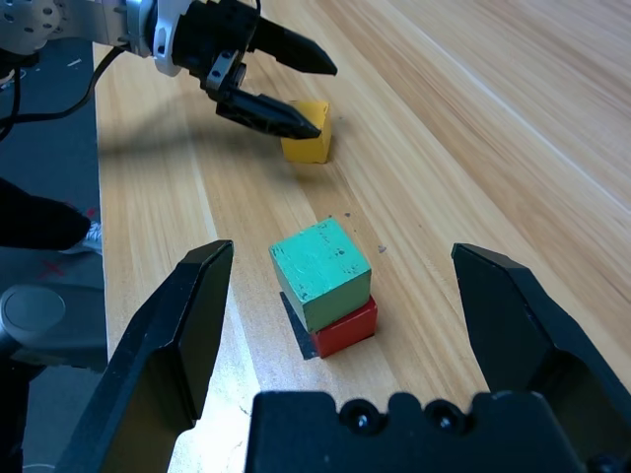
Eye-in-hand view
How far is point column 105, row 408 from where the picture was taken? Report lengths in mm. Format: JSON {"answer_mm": 66}
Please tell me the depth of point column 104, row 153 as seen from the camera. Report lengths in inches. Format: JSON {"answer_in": 15.4}
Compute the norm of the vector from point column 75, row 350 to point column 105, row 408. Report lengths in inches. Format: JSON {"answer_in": 17.1}
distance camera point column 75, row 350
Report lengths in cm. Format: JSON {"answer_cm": 42.6}
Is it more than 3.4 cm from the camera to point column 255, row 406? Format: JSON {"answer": true}
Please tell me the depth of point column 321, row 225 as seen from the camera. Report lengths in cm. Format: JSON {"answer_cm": 21.9}
